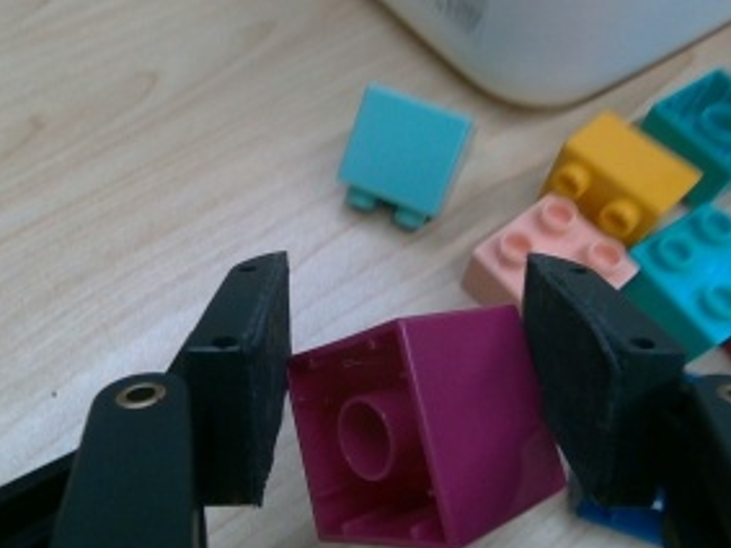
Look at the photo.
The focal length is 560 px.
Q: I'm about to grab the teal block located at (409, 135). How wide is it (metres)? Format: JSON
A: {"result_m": 0.03}
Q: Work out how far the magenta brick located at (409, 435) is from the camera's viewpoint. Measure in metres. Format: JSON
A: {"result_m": 0.08}
